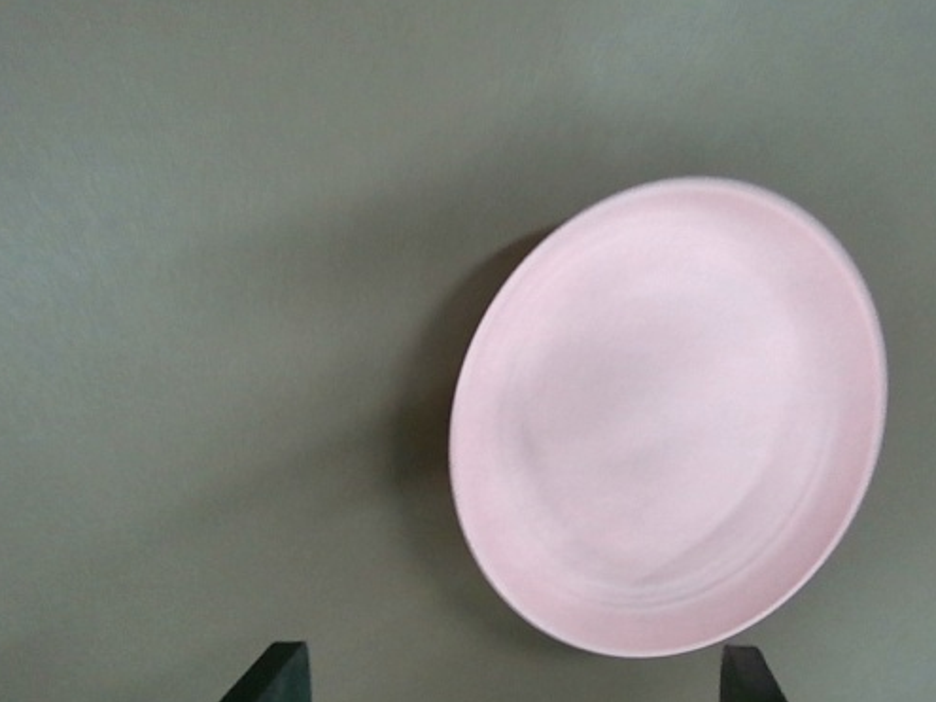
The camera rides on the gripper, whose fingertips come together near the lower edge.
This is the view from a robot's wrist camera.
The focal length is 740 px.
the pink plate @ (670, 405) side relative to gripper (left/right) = right
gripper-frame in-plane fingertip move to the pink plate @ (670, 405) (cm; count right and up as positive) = [5.7, 5.3]
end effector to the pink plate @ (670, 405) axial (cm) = 15.7
